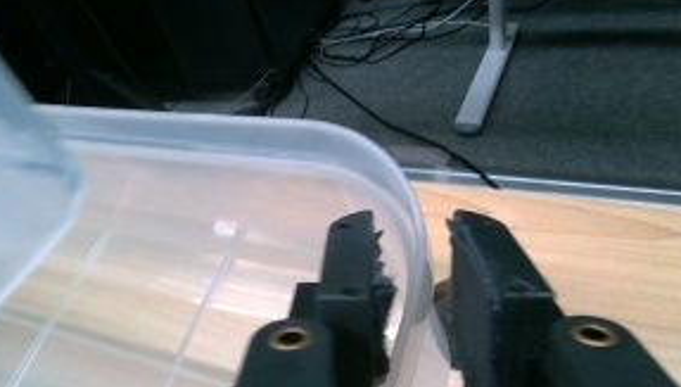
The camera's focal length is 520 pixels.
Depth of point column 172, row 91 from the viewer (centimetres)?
150.2 centimetres from the camera.
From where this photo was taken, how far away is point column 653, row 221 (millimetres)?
Roughly 241 millimetres.
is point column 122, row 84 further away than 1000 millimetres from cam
yes
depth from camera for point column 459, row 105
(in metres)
Estimated at 1.400 metres.
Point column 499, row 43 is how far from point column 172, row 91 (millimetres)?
Around 941 millimetres, point to point.
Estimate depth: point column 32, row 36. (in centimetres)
About 128.1 centimetres from the camera.
